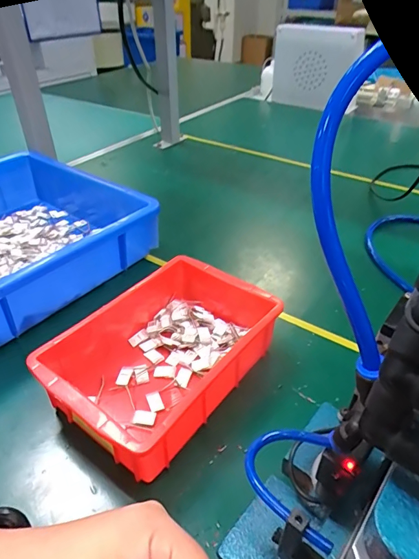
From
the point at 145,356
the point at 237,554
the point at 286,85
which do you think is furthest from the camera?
the point at 286,85

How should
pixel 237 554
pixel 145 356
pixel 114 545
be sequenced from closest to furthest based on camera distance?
1. pixel 114 545
2. pixel 237 554
3. pixel 145 356

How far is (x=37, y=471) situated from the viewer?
31.2 cm

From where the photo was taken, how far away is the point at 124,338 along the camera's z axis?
0.396m

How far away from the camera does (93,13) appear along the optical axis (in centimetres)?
93.8

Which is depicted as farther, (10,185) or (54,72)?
(54,72)

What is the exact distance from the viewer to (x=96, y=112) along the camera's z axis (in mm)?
764

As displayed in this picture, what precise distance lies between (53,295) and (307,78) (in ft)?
2.633

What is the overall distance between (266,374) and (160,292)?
0.447 ft

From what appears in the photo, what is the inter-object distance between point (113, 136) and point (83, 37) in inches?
9.86

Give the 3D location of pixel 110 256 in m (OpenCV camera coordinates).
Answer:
(-0.112, -0.026, 0.448)

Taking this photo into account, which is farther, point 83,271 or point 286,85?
point 286,85

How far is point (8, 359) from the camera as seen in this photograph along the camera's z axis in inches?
15.05

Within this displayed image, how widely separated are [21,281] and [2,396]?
0.340 feet

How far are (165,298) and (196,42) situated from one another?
2243 millimetres

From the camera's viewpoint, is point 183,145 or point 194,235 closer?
point 194,235

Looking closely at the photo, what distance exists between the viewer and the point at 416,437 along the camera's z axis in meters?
0.119

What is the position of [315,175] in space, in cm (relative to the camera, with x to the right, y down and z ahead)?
(4.4, -4.3, 16.3)

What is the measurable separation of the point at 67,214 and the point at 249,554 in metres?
0.480

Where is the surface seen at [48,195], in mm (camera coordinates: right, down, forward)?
(-251, -131, 616)

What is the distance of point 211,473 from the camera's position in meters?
0.307

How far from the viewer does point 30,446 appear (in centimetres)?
31.8

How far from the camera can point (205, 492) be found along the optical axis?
29.5cm
